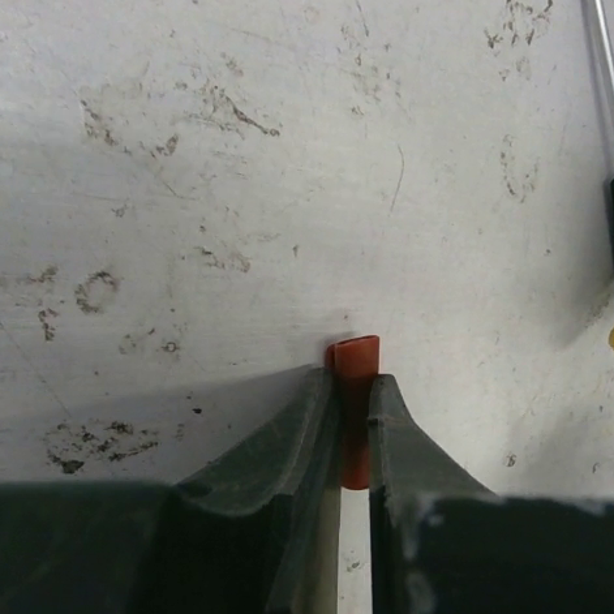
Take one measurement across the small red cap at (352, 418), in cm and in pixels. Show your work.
Physical span ~ 4.3 cm
Opposite edges: (352, 338), (352, 489)
Span in the image = 489 - 338 = 151 px
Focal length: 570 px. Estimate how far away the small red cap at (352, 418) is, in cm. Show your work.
Distance from the camera = focal length * physical span / span in the image = 570 * 4.3 / 151 = 16.2 cm
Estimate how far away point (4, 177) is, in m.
0.098
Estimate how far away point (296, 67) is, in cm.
13.1
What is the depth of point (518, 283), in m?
0.205
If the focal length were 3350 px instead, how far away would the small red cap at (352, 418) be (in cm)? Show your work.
Distance from the camera = focal length * physical span / span in the image = 3350 * 4.3 / 151 = 95.4 cm
